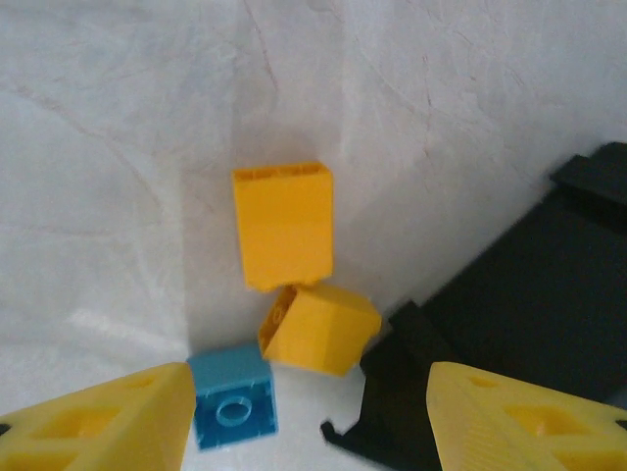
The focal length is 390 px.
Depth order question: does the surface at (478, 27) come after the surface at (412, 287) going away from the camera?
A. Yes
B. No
B.
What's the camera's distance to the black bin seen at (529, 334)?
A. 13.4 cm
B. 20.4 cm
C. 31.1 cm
A.
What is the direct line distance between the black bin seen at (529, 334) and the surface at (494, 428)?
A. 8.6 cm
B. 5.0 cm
A.
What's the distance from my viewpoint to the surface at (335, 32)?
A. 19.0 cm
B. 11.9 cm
B.
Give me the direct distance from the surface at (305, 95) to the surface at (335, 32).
2.1 cm
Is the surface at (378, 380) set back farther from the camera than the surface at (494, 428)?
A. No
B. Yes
B.
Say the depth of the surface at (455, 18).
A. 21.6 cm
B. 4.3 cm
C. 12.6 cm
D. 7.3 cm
C.
